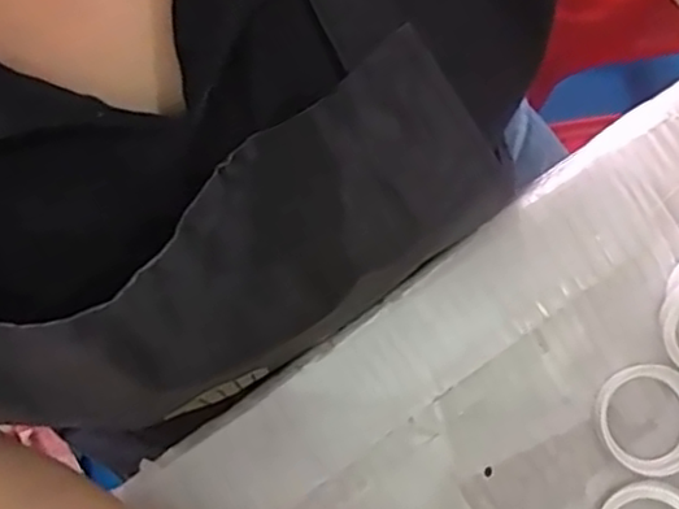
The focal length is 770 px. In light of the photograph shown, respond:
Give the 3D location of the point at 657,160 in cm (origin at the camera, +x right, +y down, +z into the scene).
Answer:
(17.3, -5.1, 40.0)

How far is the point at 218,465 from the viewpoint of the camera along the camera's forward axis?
39.9 cm

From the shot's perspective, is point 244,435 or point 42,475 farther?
point 244,435

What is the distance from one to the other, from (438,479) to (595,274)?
0.132 meters

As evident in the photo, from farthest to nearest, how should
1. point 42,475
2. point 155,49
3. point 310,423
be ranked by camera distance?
point 310,423, point 42,475, point 155,49

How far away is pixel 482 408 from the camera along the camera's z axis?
391 mm

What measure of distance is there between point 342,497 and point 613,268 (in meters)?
0.180

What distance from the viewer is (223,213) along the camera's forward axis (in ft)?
0.780

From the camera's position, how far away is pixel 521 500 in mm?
388

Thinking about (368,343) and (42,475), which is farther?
(368,343)

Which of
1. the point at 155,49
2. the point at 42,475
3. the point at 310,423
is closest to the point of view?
the point at 155,49

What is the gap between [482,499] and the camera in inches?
15.25

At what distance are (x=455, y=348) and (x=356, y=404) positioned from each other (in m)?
0.057

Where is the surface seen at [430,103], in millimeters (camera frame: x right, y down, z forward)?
(32, -51, 257)

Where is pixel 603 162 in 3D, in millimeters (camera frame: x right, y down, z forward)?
(144, -50, 406)

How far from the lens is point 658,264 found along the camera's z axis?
1.285 ft

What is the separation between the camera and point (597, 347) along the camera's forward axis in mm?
391

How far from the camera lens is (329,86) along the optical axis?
231 mm

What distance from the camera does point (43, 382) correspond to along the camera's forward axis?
0.850ft

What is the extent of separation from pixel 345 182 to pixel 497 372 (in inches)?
7.00

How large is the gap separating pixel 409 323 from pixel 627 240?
12.3 centimetres

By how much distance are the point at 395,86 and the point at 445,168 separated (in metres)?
0.045

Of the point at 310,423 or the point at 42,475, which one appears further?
the point at 310,423
